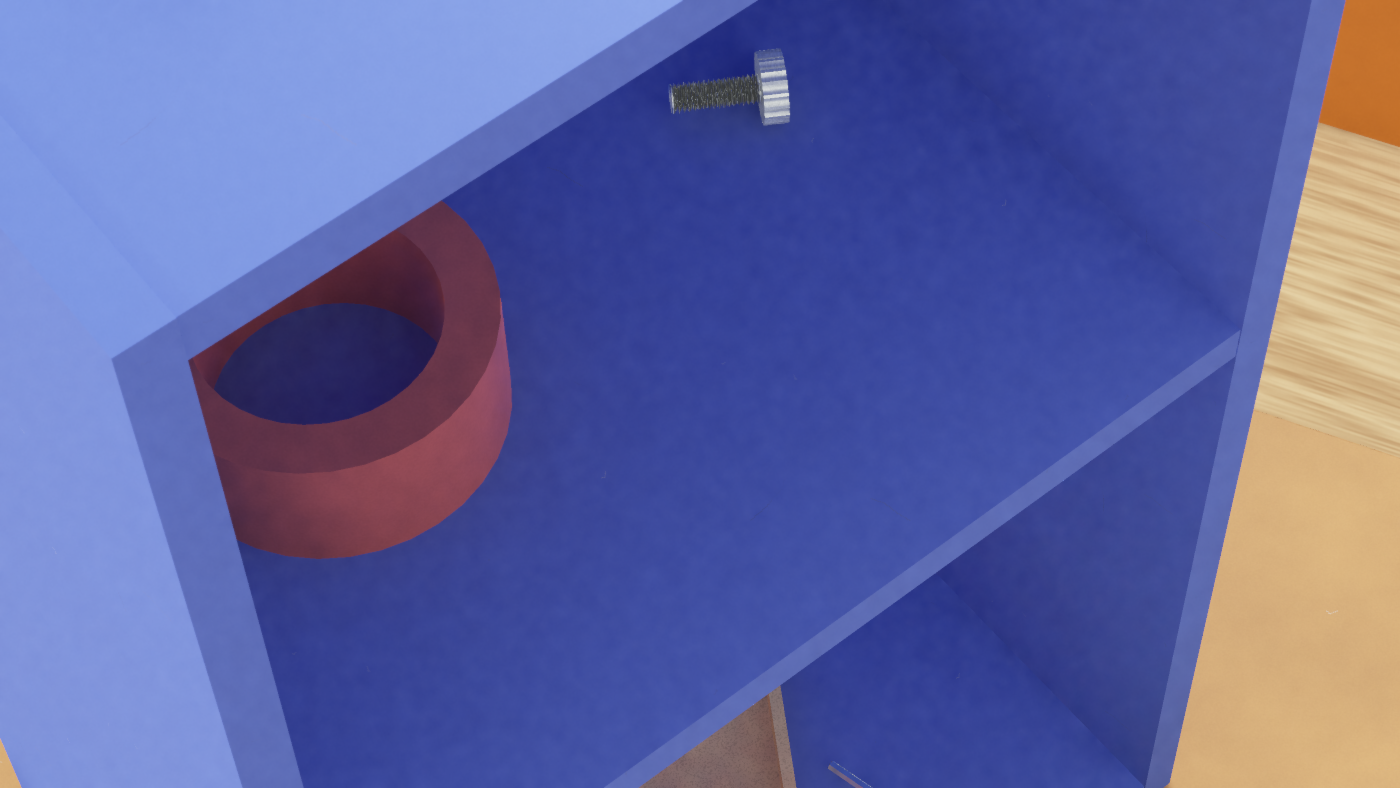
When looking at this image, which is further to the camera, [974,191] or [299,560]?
[974,191]

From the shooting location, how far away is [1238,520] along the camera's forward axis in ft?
4.449

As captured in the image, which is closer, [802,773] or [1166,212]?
[1166,212]

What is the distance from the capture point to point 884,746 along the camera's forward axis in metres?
1.285

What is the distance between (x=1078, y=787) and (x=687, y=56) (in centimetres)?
36.5

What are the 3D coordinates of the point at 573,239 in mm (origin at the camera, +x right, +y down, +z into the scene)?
(-40, -49, 1033)

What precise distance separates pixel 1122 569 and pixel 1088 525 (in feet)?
0.065

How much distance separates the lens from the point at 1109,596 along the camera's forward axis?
120.1 centimetres

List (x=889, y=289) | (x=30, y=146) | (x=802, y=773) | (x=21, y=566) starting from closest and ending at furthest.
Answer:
1. (x=30, y=146)
2. (x=21, y=566)
3. (x=889, y=289)
4. (x=802, y=773)

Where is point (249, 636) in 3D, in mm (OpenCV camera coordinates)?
(-102, 55, 737)

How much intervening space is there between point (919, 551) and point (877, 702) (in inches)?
13.25

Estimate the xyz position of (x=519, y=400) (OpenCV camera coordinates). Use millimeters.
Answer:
(-55, 2, 1000)

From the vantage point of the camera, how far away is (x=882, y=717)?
1.292m

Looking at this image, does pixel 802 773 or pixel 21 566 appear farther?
pixel 802 773

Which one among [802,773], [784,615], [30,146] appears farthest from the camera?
[802,773]

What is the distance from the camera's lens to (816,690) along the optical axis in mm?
1300

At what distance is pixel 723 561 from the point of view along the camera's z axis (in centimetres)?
96.8

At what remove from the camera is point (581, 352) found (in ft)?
3.312

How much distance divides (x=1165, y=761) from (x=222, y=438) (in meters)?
0.476

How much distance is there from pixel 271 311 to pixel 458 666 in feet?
0.452

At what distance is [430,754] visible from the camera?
93.5 cm

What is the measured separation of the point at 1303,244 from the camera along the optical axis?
258.1 cm

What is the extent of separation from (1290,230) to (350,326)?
28.9 cm
